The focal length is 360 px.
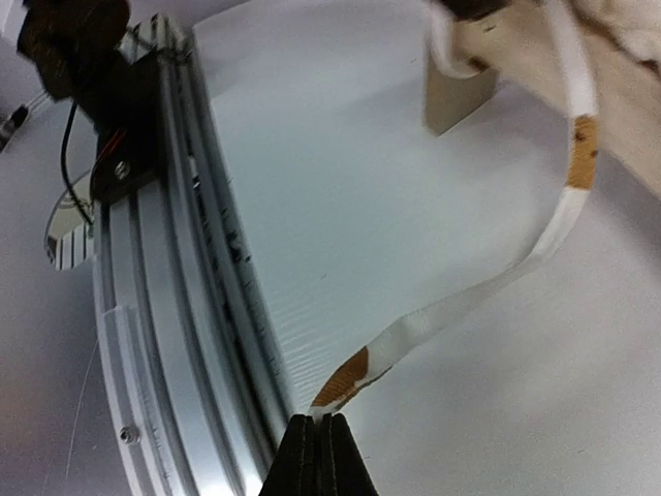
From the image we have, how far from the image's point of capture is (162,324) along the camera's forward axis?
0.663 feet

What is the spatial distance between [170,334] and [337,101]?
21.1cm

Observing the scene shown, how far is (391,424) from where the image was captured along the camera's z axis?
0.168 m

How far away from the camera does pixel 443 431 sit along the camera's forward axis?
162 millimetres

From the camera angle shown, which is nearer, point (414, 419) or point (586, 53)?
point (586, 53)

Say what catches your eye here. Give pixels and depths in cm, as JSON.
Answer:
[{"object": "leg", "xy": [460, 89], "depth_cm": 20.8}]

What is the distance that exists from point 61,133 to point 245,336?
1.148 feet

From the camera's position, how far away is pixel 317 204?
0.231m

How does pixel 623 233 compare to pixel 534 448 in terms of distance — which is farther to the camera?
pixel 623 233

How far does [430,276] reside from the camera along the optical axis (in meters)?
0.198

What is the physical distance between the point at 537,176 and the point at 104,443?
1.108 feet

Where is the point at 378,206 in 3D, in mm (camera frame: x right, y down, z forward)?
(35, -27, 222)

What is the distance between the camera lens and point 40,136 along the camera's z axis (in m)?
0.341

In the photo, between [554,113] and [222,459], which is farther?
[554,113]

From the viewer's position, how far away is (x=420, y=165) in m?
0.229

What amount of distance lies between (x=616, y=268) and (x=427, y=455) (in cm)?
16.5

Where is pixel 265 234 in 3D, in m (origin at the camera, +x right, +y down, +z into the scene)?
(-0.037, -0.010, 0.229)

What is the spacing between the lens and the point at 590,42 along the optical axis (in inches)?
4.05
